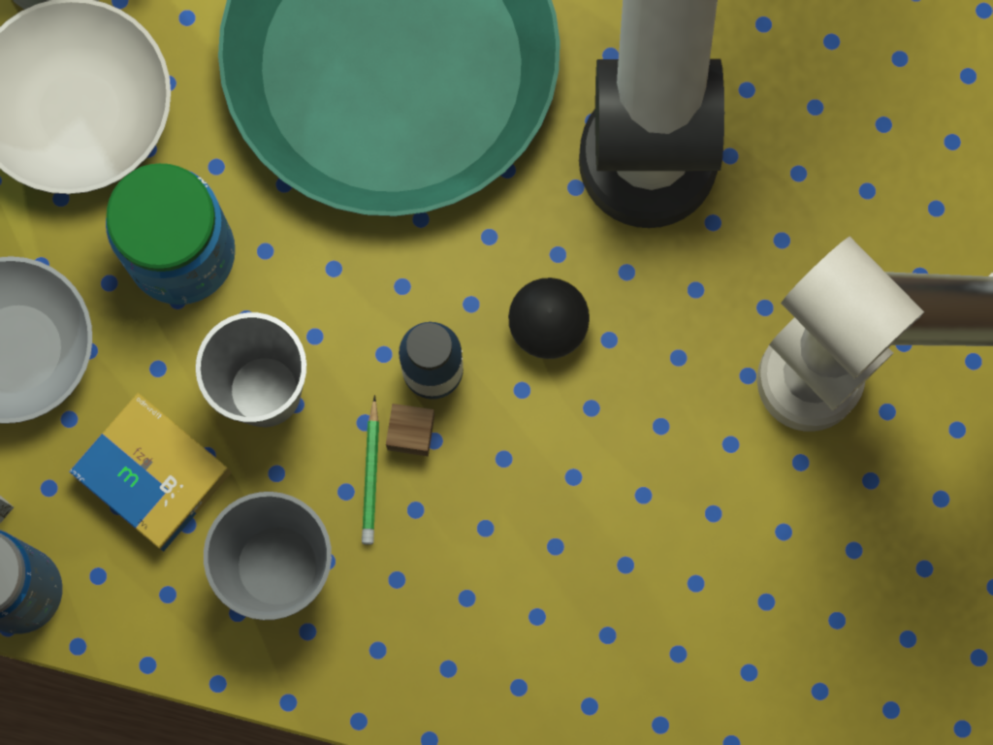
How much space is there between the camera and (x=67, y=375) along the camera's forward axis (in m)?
1.797

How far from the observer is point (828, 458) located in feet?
5.914

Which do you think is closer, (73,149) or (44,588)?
(44,588)

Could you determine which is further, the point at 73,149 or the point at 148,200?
the point at 73,149

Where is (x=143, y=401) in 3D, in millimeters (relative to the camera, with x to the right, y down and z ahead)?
(-245, 20, 1783)

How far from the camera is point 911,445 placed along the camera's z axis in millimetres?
1804

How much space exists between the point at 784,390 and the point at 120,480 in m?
0.461

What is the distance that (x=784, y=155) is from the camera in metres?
1.839

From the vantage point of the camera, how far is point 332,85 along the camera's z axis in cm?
184.4

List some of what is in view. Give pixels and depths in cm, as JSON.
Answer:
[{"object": "cube", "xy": [410, 430], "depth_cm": 177.7}, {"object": "bowl", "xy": [79, 95], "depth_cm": 184.3}]

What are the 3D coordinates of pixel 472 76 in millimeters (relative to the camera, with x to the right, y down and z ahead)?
(-17, -212, 1845)

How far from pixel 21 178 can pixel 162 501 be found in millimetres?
246

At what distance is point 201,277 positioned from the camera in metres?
1.758

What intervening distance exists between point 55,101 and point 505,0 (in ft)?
1.084

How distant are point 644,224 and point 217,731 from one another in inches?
32.11

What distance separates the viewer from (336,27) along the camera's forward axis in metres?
1.851

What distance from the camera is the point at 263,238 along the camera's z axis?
1.830m
